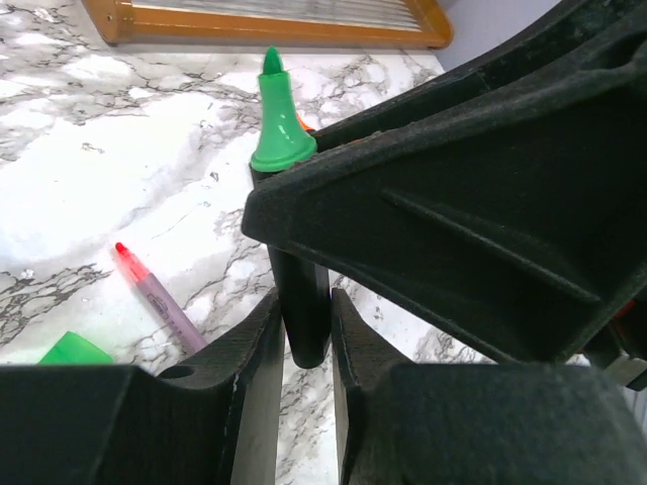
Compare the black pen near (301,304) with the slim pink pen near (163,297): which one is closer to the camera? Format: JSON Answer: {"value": "black pen"}
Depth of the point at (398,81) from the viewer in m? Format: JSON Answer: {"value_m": 0.510}
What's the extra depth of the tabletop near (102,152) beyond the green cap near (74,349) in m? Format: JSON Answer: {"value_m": 0.059}
